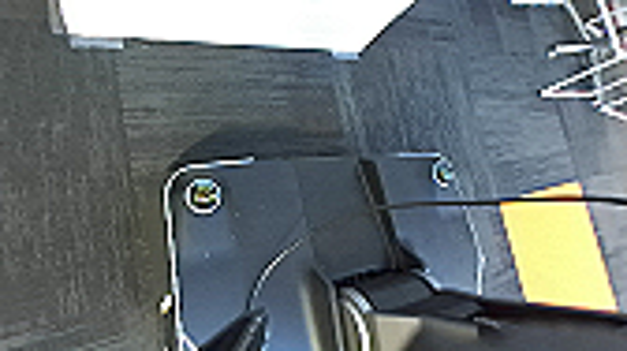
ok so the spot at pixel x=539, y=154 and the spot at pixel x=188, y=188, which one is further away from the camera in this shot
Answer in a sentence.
The spot at pixel x=539, y=154 lies farther out.
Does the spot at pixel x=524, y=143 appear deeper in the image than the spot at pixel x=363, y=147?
yes
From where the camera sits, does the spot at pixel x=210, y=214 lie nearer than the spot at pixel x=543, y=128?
yes
